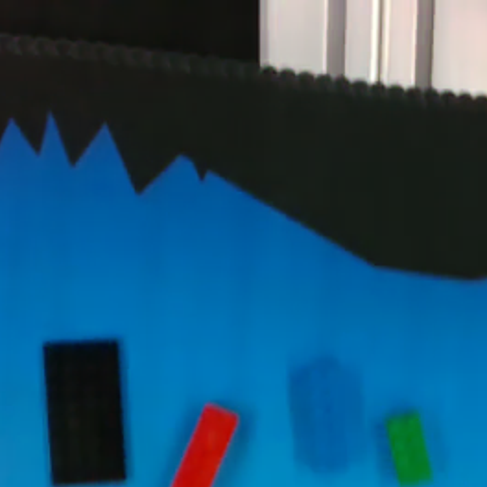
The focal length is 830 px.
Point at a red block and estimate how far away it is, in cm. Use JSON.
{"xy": [194, 476], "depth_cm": 37.0}
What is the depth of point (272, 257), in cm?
37.6
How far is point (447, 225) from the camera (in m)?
0.381
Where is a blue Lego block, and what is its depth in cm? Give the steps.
Pixel: (321, 386)
Edges: (324, 358), (329, 470)
Apparent size = sqrt((329 - 324)**2 + (470 - 358)**2) = 112 px
Physical size ~ 5.2 cm
Depth = focal length * physical size / apparent size = 830 * 5.2 / 112 = 38.5 cm
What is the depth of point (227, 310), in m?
0.376
